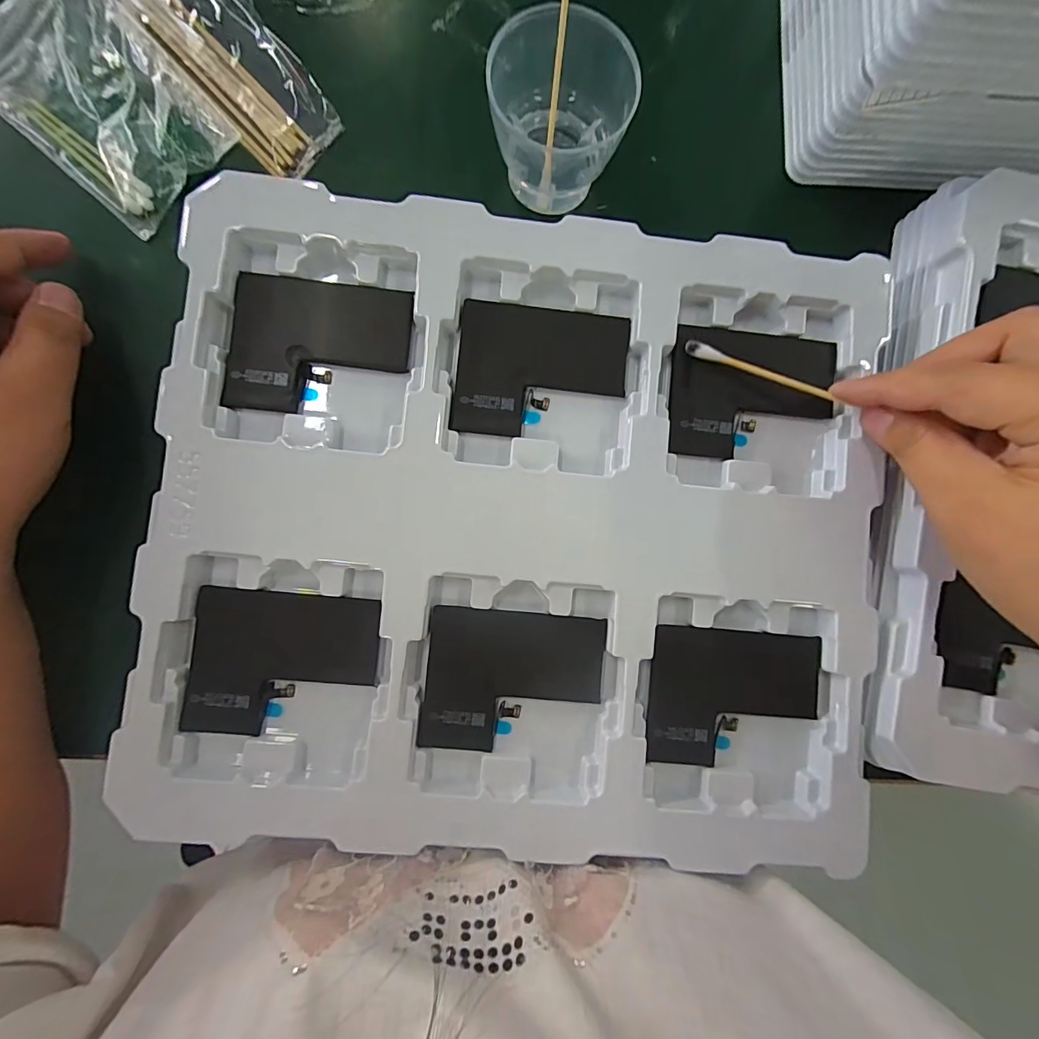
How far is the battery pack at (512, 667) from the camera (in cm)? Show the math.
Endpoints: (424, 679), (602, 678)
Actual size: about 7.8 cm
Size in pixels = sqrt((602 - 424)^2 + (679 - 678)^2) = 178 px
Focal length: about 440 px
Distance = focal length * actual size / size in pixels = 440 * 7.8 / 178 = 19.3 cm
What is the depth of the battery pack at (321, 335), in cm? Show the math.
Endpoints: (229, 342), (411, 342)
Actual size: about 8.1 cm
Size in pixels = 411 - 229 = 182 px
Distance = focal length * actual size / size in pixels = 440 * 8.1 / 182 = 19.6 cm
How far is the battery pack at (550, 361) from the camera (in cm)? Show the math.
Endpoints: (455, 369), (625, 369)
Actual size: about 7.8 cm
Size in pixels = 625 - 455 = 170 px
Distance = focal length * actual size / size in pixels = 440 * 7.8 / 170 = 20.2 cm
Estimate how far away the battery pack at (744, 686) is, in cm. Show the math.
Endpoints: (648, 695), (818, 695)
Actual size: about 7.7 cm
Size in pixels = 818 - 648 = 170 px
Distance = focal length * actual size / size in pixels = 440 * 7.7 / 170 = 19.9 cm
